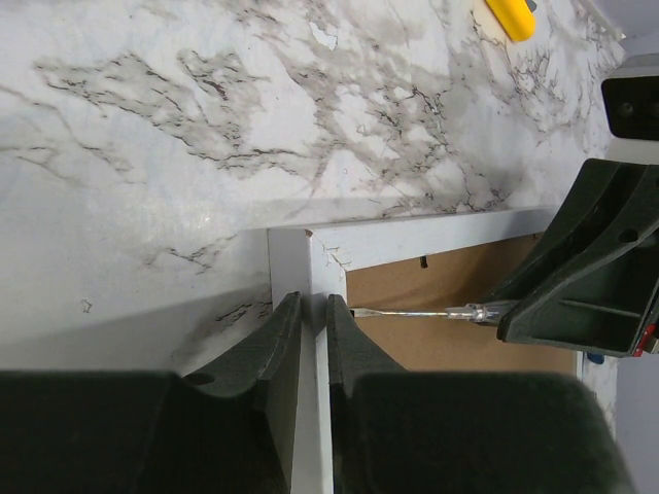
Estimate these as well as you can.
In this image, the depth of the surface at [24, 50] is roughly 0.11 m.
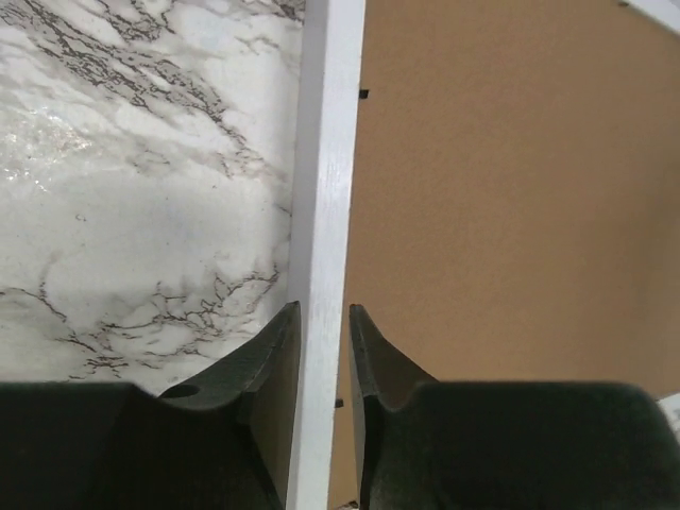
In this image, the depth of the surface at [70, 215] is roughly 0.16 m.
